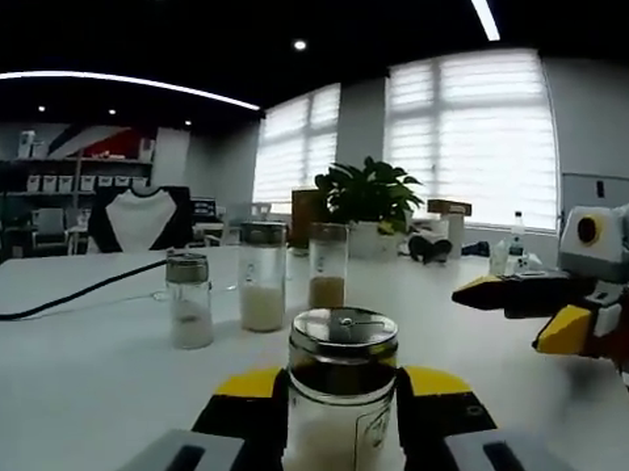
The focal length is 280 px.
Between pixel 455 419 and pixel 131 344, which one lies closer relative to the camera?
pixel 455 419

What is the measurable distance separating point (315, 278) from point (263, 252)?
0.359ft

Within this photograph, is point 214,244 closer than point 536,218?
No

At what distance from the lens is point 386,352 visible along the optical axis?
0.308 ft

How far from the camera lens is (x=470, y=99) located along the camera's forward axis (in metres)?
2.036

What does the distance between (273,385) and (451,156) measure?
2572 millimetres

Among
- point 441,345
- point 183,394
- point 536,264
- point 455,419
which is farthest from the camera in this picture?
point 536,264

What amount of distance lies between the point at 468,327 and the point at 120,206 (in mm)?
1205

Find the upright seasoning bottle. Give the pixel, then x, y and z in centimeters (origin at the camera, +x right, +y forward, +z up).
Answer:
[339,398], at (0.8, 8.9, -6.0)

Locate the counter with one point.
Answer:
[74, 382]

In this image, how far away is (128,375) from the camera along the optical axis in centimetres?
17.0

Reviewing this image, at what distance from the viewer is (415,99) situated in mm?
2443

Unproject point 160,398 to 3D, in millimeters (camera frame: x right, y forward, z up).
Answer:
(-117, 153, -115)

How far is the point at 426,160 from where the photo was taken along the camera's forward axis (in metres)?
2.392

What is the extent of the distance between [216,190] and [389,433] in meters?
5.560

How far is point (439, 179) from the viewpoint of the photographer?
2.302 m

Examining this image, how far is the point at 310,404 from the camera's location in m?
0.093

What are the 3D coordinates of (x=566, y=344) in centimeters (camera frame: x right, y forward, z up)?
(14.4, 10.0, -6.2)

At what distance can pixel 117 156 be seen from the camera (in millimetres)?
3687
